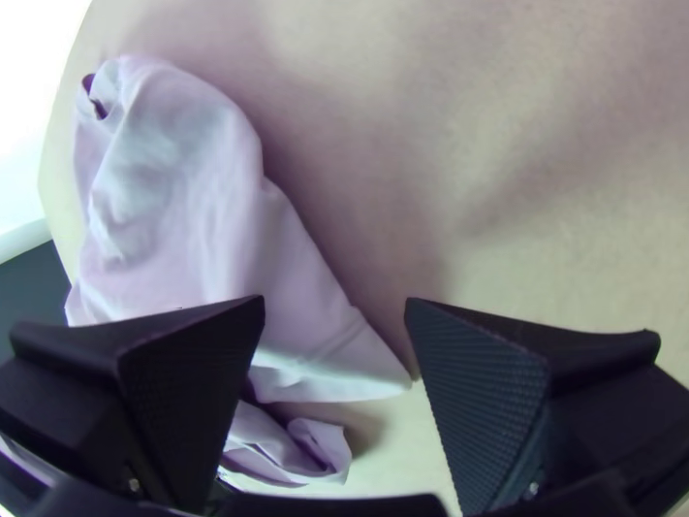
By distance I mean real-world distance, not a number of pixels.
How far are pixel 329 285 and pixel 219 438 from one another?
8.4 cm

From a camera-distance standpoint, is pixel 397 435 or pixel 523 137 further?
pixel 397 435

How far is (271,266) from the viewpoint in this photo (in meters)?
0.140

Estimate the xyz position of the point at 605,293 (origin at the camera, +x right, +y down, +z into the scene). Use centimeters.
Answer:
(9.8, 1.7, 9.7)

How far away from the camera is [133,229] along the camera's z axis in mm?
157

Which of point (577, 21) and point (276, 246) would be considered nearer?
point (577, 21)

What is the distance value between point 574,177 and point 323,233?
105 mm

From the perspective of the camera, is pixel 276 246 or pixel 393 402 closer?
pixel 276 246

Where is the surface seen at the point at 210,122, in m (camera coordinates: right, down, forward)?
(-0.058, -0.058, 0.128)

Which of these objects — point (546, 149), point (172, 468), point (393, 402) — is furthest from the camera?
point (393, 402)

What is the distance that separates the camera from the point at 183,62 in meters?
0.146

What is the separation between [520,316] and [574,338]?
0.068 m

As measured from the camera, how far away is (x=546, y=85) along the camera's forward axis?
0.264 feet

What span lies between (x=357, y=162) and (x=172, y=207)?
0.094 metres

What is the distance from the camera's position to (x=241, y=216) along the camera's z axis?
0.130 meters

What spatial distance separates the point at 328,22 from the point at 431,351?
0.405 ft

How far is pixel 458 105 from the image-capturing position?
0.321 ft

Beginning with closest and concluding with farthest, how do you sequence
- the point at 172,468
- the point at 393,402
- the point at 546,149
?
the point at 172,468, the point at 546,149, the point at 393,402

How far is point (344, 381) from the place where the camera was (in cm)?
16.0

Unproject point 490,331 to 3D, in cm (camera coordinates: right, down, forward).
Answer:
(3.2, 1.6, 6.7)

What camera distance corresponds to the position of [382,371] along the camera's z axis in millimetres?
156

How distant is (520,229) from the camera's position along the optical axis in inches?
4.16

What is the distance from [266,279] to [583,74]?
0.471ft
